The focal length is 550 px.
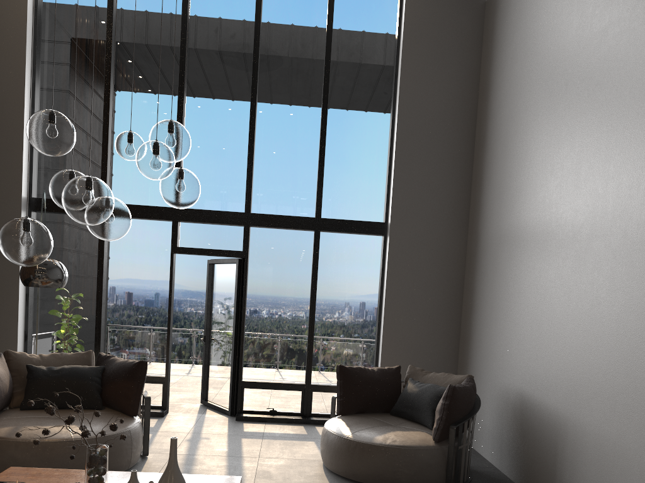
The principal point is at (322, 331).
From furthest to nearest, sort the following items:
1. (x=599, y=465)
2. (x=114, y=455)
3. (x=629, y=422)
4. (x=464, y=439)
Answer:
(x=464, y=439), (x=114, y=455), (x=599, y=465), (x=629, y=422)

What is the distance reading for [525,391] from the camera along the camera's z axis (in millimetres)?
4833

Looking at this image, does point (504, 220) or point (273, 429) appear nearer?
point (504, 220)

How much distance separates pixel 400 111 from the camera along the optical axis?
21.4ft

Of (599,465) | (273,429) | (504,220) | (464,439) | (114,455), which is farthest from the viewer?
(273,429)

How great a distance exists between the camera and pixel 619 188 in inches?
142

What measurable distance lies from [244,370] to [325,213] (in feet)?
7.20

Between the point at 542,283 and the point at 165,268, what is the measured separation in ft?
14.2

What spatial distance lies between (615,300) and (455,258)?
3.19m

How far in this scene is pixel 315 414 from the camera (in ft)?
22.6

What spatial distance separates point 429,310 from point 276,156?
2.66 metres

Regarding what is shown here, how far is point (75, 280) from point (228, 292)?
1835 mm

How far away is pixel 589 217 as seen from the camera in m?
3.95

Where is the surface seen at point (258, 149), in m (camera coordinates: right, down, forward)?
(-0.78, -2.22, 6.72)

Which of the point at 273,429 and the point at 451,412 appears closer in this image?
the point at 451,412

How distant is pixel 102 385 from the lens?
5048 mm

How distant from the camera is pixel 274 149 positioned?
6.73 m

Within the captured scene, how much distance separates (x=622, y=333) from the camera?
137 inches

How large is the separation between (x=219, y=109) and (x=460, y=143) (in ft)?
9.62

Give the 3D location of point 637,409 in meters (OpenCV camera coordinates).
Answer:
(1.88, 0.47, 3.29)

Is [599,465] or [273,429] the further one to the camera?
[273,429]

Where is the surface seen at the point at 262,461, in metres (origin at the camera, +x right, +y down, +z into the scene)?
(-0.55, 1.21, 5.09)

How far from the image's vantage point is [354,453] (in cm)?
463
